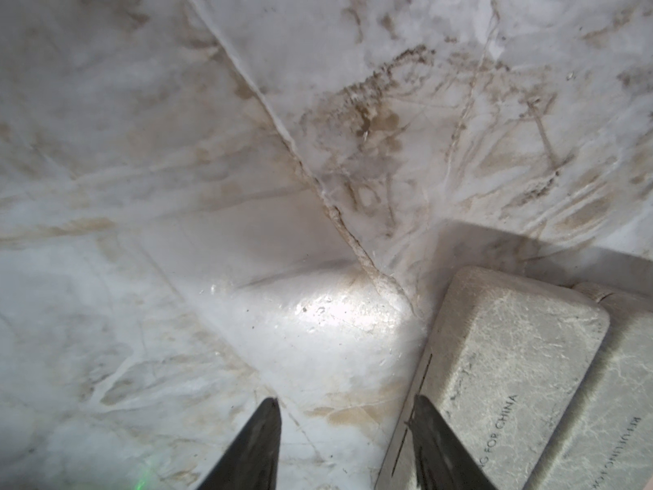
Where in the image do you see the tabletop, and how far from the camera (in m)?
(172,169), 0.121 m

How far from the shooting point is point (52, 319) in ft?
0.450

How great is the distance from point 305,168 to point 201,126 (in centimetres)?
4.4

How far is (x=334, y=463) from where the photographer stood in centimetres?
16.5

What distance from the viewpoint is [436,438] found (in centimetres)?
6.8

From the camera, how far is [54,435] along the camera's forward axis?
0.155 m

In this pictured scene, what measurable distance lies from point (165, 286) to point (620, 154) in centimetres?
22.1

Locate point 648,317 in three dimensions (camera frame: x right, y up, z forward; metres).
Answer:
(0.135, -0.028, 0.104)

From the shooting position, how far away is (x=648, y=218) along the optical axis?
128mm

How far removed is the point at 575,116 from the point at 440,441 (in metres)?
0.139

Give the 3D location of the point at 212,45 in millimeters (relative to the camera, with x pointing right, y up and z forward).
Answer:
(-42, 70, 109)

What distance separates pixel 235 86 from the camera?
11.3cm

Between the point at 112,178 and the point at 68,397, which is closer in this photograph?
the point at 112,178

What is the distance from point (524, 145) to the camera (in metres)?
0.119

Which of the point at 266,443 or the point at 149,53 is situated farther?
the point at 149,53

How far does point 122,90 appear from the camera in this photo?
113mm

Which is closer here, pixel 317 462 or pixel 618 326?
pixel 618 326

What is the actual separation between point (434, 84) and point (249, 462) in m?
0.137
